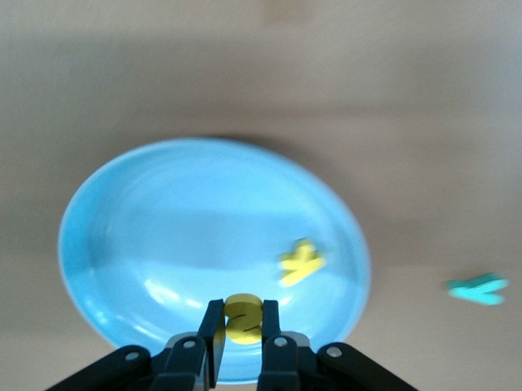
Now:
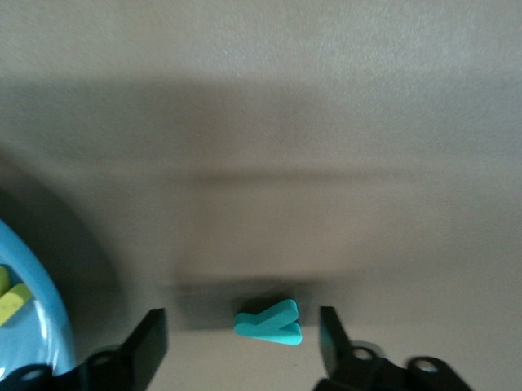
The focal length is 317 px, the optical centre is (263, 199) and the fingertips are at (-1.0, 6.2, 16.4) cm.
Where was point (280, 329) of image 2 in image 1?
[486, 293]
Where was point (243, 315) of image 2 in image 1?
[457, 282]
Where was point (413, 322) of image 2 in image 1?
out of view
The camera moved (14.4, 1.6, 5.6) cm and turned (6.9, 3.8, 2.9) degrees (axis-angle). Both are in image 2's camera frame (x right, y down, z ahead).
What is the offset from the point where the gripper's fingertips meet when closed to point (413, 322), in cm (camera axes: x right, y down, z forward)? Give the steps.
Match in image 1: out of view, so can't triangulate
Estimated depth ≈ 16.8 cm
Right of the camera = (x − centre x) × depth / focal length = (413 − 263) × 16.8 / 317 = 7.9 cm
Down from the camera = (y − centre y) × depth / focal length = (322 − 199) × 16.8 / 317 = 6.5 cm
Offset = (right, down, depth) − fingertips = (7.9, 6.5, 16.8) − (-1.0, 6.2, 16.4) = (8.9, 0.3, 0.4) cm
Between the fingers? no
